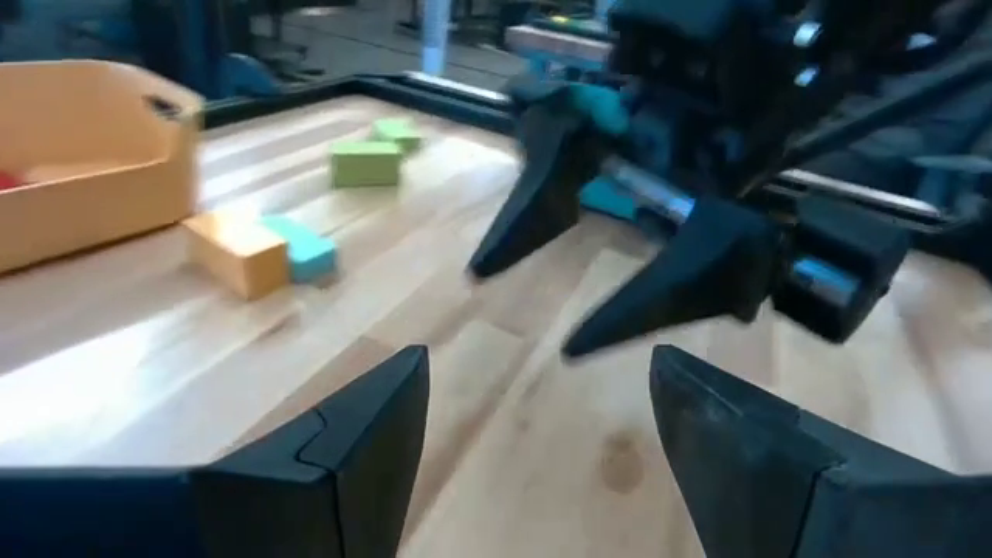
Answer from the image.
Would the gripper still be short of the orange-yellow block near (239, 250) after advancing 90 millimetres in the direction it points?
Yes
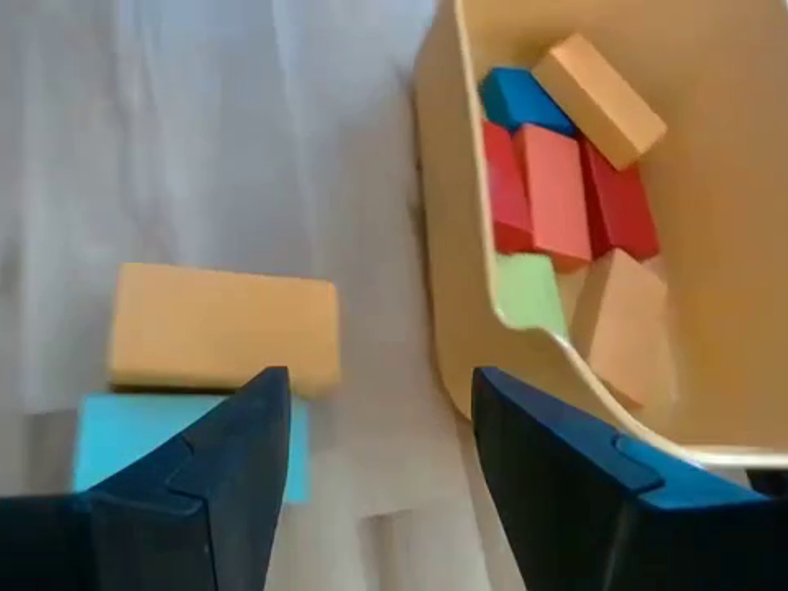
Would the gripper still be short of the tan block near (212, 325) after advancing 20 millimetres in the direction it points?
Yes
